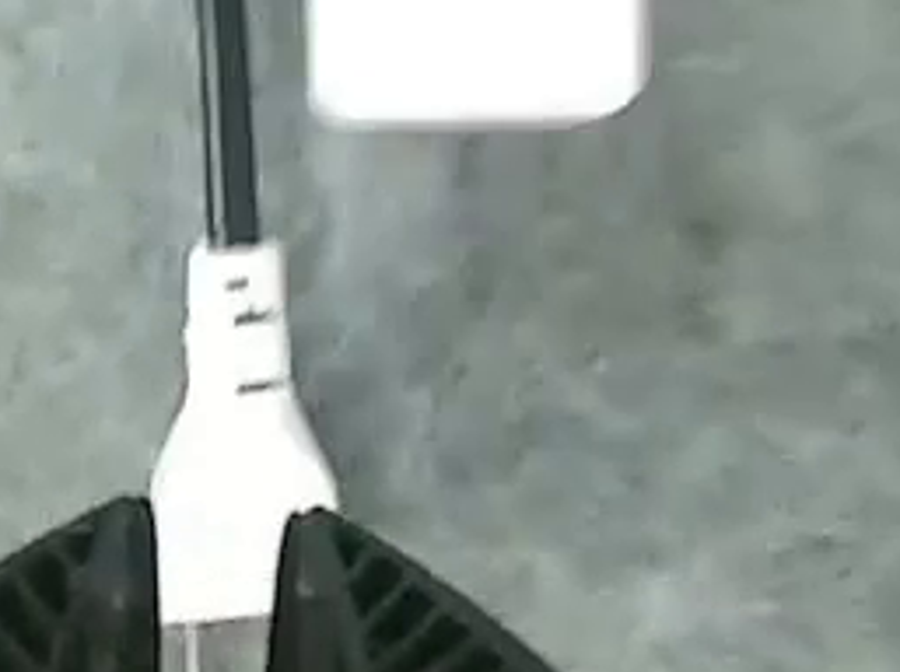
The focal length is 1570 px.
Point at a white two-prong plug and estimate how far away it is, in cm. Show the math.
Position in the image: (243, 467)
Endpoints: (150, 483), (332, 469)
Size in the image = √((332 - 150)² + (483 - 469)²) = 183 px
Actual size ≈ 1.8 cm
Distance = focal length · actual size / size in the image = 1570 · 1.8 / 183 = 15.4 cm
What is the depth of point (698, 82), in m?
0.17
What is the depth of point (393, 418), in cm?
17.3
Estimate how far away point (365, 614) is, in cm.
11.8
